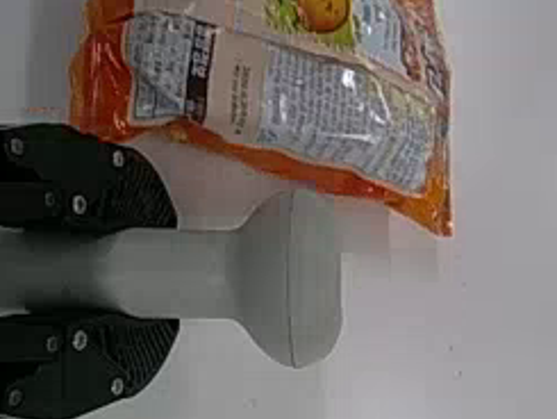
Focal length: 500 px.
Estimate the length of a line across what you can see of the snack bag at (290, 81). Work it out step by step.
Physical span ≈ 20.5 cm
Endpoints: (90, 24), (447, 126)
Span in pixels = √((447 − 90)² + (126 − 24)²) = 371 px
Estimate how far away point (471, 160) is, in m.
0.398
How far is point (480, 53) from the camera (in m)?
0.417
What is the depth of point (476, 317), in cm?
38.2
